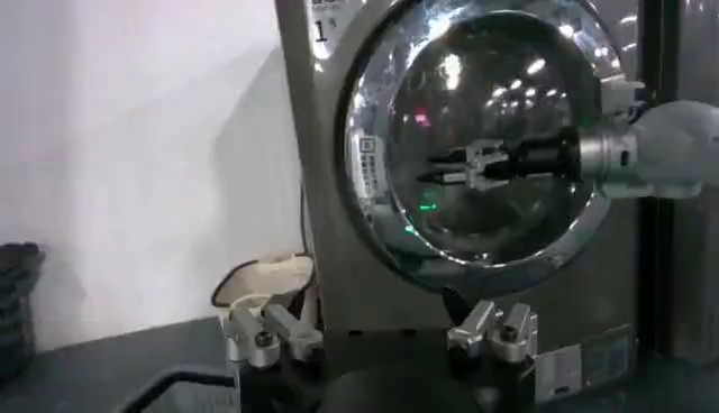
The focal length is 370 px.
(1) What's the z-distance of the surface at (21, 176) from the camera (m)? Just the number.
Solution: 1.084
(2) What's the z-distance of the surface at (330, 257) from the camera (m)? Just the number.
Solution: 0.661
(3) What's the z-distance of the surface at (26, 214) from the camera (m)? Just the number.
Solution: 1.100
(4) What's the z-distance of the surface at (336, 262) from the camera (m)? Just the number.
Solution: 0.663
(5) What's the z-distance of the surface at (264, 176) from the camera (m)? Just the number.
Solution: 1.161
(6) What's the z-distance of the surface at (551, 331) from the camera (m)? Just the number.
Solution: 0.742
